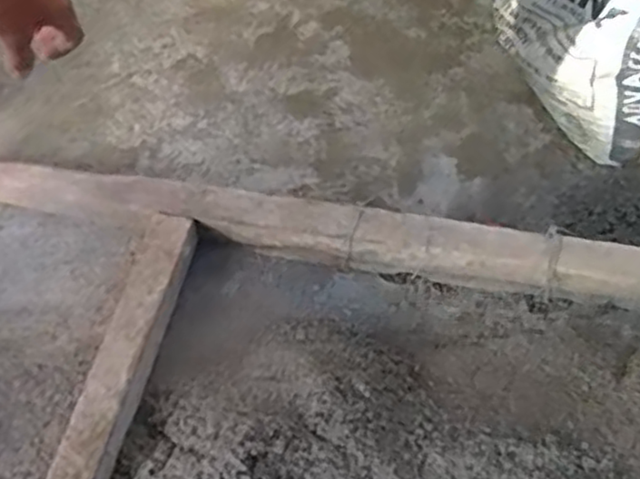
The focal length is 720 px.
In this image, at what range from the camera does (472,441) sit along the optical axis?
655 millimetres

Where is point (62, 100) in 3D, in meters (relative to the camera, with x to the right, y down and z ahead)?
(-0.326, -0.181, 0.946)

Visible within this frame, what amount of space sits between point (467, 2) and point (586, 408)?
60.6 cm

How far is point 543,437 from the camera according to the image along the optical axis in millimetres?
651

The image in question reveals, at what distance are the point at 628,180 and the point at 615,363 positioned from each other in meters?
0.281

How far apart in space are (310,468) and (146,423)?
0.184 meters

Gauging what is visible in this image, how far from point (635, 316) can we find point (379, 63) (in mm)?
469

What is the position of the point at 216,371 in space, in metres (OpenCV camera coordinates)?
(-0.099, 0.128, 0.740)

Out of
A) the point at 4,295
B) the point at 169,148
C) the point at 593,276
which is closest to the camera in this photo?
the point at 593,276

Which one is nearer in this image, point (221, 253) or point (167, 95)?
point (221, 253)

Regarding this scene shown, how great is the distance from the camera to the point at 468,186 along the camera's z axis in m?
0.861

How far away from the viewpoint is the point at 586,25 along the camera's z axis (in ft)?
2.359

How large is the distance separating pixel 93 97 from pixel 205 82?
14.3 centimetres

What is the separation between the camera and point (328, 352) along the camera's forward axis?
72.2cm

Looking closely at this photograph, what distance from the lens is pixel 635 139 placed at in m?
0.813

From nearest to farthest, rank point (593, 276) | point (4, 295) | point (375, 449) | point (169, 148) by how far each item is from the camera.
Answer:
point (375, 449), point (593, 276), point (4, 295), point (169, 148)

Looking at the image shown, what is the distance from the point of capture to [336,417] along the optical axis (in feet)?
2.144

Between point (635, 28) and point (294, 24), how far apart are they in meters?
0.487

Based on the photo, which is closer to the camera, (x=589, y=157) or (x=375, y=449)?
(x=375, y=449)

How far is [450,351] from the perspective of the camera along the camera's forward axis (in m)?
0.724

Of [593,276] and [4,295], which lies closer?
[593,276]

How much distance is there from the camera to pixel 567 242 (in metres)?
0.729

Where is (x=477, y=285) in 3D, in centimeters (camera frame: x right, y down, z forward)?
(17.0, 4.8, 76.5)
